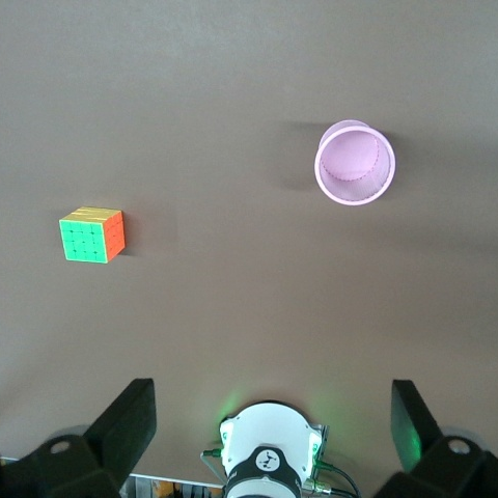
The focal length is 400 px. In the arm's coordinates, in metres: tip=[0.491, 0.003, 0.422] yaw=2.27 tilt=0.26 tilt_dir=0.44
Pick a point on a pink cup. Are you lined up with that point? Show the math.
Pink cup: pixel (355, 165)
Spot straight below the gripper: (310, 195)
Error right in the image ≈ 0.061 m
Error up in the image ≈ 0.043 m
Image right, in the arm's axes = (cos(yaw), sin(yaw)) = (cos(2.27), sin(2.27)) = (-0.644, 0.765)
Image up, in the arm's axes = (-sin(yaw), cos(yaw)) = (-0.765, -0.644)
Move = error right × image right + error up × image up = 0.061 × (-0.644, 0.765) + 0.043 × (-0.765, -0.644) = (-0.072, 0.019) m
New position = tip + move = (0.491, 0.003) + (-0.072, 0.019) = (0.419, 0.022) m
Distance to move = √((-0.072)² + 0.019²) = 0.074 m
Lined up (within 0.02 m)? 0.074 ≥ 0.02, so no
